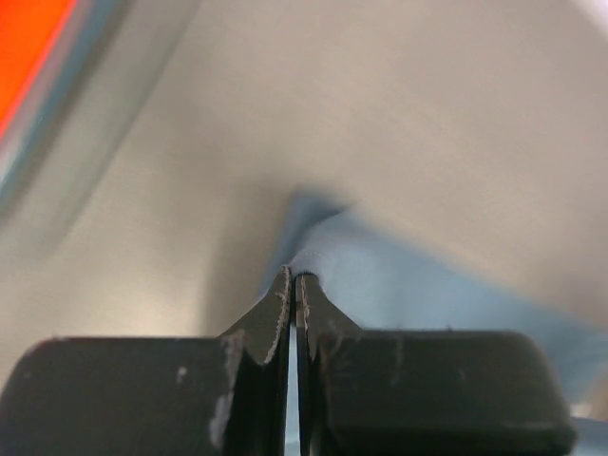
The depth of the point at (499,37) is 36 cm.
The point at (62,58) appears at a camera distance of 24 cm.
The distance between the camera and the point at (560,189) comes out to 41 cm.
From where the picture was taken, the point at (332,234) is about 34 cm away.
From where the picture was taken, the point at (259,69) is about 31 cm away.
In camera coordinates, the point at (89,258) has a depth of 29 cm.
